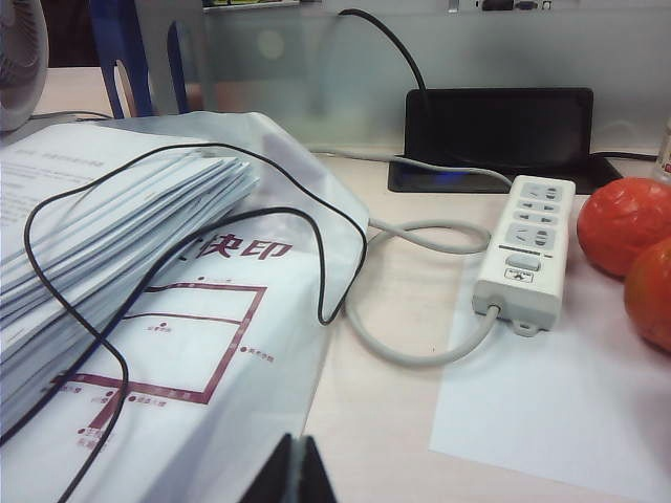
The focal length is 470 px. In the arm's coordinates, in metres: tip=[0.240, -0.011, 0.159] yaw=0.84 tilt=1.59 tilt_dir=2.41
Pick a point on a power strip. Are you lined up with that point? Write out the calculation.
Power strip: at (525, 252)
Going straight down, the gripper lands: below the picture
Error right in the picture ≈ 0.135 m
Error up in the picture ≈ 0.248 m
Picture right, in the arm's axes = (cos(yaw), sin(yaw)) = (cos(0.84), sin(0.84)) = (0.667, 0.745)
Picture up, in the arm's axes = (-sin(yaw), cos(yaw)) = (-0.745, 0.667)
Move = error right * picture right + error up * picture up = 0.135 * (0.667, 0.745) + 0.248 * (-0.745, 0.667) = (-0.095, 0.266) m
Goal = tip + move = (0.240, -0.011) + (-0.095, 0.266) = (0.145, 0.255) m
Length of the move = sqrt((-0.095)^2 + 0.266^2) = 0.282 m
Lined up (within 0.02 m)? 0.282 >= 0.02, so no
